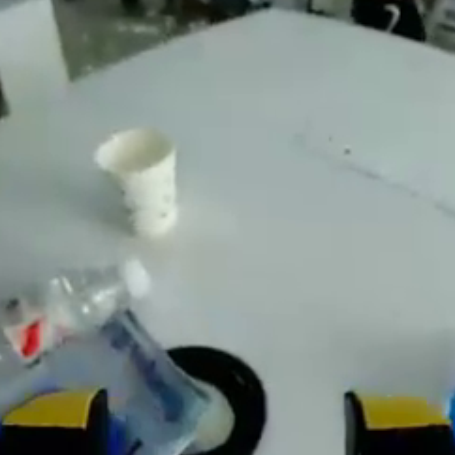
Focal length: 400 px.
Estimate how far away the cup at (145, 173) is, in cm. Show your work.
True span ≈ 10.3 cm
Edge pixels: (122, 131), (174, 225)
Span in pixels = √((174 − 122)² + (225 − 131)²) = 107 px
Depth = focal length × true span ÷ span in pixels = 400 × 10.3 ÷ 107 = 38.5 cm
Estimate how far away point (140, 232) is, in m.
0.38
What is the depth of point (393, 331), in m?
0.29
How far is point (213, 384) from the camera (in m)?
0.26
